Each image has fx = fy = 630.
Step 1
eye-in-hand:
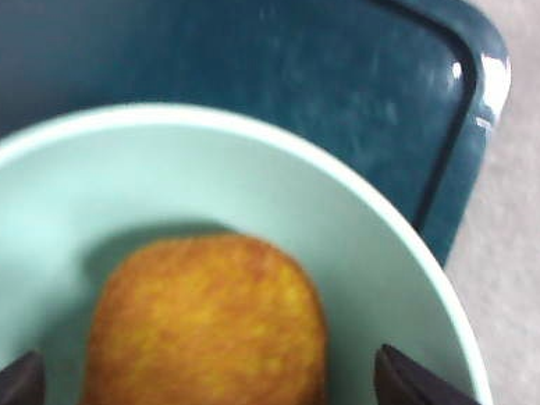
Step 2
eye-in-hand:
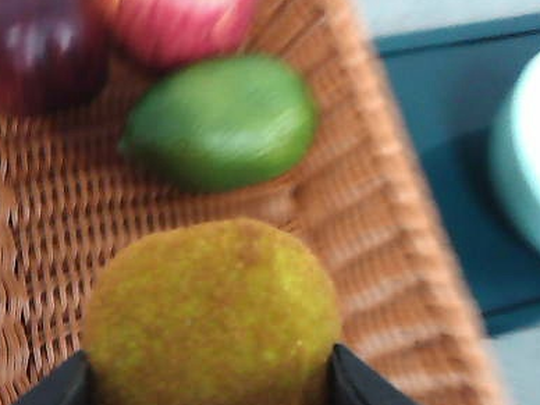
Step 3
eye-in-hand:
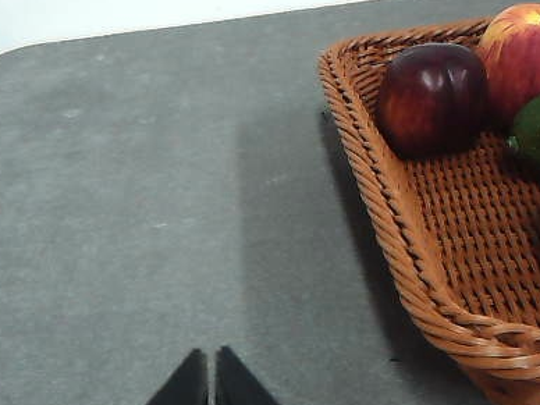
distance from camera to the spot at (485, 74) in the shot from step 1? The depth is 0.201 m.
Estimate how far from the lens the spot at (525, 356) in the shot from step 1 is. Maybe 0.188 m.
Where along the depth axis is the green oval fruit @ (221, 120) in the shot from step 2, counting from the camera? It's about 0.250 m away.
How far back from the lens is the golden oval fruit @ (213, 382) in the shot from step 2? 0.101 m from the camera.
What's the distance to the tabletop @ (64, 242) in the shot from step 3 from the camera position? Its depth is about 0.361 m.
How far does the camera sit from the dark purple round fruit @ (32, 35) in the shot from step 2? Maybe 0.237 m.
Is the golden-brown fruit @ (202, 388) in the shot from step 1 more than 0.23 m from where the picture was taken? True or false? False
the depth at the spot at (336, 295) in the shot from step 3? Maybe 0.307 m.
